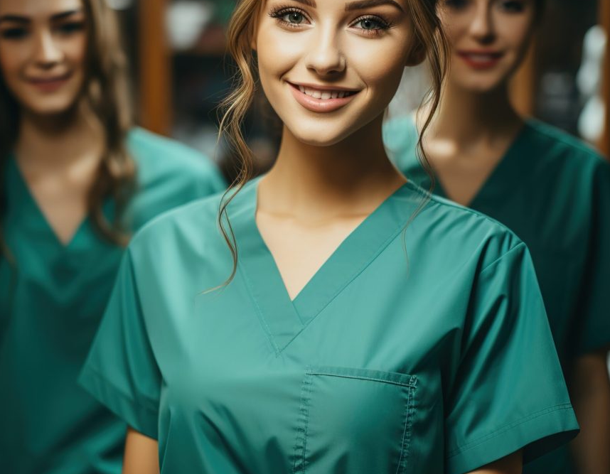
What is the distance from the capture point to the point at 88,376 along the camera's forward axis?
113 cm

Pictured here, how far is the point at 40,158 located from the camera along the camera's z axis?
59.7 inches

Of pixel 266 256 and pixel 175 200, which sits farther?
pixel 175 200

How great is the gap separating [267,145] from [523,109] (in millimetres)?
853

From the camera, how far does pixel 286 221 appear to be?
43.2 inches

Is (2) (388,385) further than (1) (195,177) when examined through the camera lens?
No

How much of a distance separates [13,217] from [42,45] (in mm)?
300

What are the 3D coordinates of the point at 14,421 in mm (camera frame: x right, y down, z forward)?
(-478, 303, 1403)

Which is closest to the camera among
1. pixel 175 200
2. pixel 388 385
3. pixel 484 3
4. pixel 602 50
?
pixel 388 385

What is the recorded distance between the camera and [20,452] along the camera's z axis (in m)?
1.40

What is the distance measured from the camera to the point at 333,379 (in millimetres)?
942

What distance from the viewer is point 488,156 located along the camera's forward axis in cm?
137

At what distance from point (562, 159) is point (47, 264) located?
2.84ft

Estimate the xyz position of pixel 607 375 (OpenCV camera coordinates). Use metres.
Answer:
(0.45, 0.21, 1.28)

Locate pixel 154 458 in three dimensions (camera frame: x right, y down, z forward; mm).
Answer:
(-190, 280, 1075)

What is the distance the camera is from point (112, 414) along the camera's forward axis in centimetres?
140

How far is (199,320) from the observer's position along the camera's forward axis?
1.04 m

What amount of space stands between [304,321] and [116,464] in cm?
56

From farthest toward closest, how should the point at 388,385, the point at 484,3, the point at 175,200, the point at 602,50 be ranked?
the point at 602,50 > the point at 175,200 > the point at 484,3 > the point at 388,385

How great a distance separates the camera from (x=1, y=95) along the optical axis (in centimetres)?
152

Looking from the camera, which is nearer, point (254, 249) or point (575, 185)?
point (254, 249)

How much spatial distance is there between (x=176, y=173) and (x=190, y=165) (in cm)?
3

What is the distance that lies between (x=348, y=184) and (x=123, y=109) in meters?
0.65
